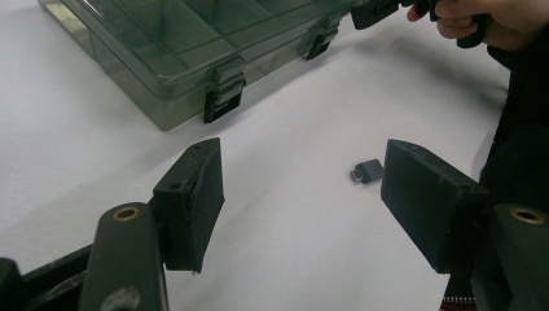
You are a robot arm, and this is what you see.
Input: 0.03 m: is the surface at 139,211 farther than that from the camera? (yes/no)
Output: yes
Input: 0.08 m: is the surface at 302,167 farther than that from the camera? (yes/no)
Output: yes
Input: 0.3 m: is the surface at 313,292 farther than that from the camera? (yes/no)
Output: no
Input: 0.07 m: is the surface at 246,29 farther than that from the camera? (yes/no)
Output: yes
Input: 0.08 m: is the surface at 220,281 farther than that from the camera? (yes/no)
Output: yes
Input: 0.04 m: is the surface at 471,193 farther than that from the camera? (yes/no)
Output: yes
